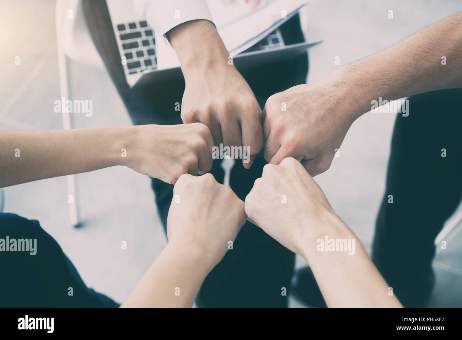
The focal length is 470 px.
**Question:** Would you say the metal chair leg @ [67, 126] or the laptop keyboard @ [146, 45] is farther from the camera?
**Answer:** The metal chair leg.

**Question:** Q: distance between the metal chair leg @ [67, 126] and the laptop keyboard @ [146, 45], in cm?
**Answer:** 34.1 cm.

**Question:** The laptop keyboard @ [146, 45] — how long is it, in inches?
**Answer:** 10.0 in.

